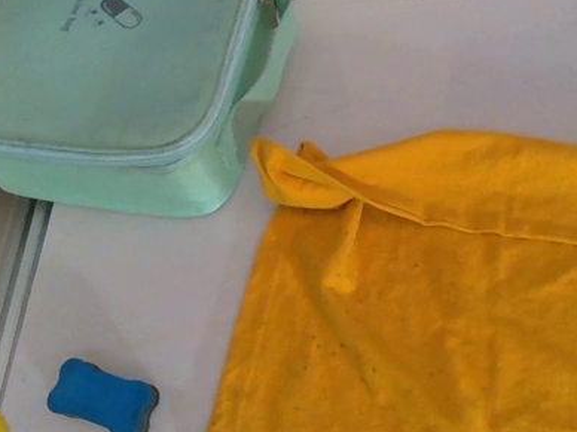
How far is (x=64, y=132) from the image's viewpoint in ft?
1.294

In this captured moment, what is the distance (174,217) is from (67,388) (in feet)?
0.473

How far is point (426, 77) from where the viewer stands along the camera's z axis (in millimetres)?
469

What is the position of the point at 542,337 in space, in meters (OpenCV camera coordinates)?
(0.162, 0.078, 0.370)

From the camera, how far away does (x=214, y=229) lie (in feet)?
1.456

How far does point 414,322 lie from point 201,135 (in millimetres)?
186

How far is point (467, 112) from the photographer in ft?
1.474

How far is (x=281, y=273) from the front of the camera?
418 mm

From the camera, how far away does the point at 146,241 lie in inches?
17.70

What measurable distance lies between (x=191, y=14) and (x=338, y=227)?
0.617ft

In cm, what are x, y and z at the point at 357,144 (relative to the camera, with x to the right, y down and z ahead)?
(5.4, -5.5, 45.4)

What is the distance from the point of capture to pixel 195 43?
0.411 m

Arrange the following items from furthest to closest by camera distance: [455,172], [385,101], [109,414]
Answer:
[385,101] > [455,172] > [109,414]

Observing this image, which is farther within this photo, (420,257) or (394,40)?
(394,40)

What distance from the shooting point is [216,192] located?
43.2 cm

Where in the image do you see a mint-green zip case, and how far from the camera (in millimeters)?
[115,28], 432 millimeters

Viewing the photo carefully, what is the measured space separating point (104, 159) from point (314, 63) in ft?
0.665

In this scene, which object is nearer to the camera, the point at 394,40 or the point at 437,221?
the point at 437,221
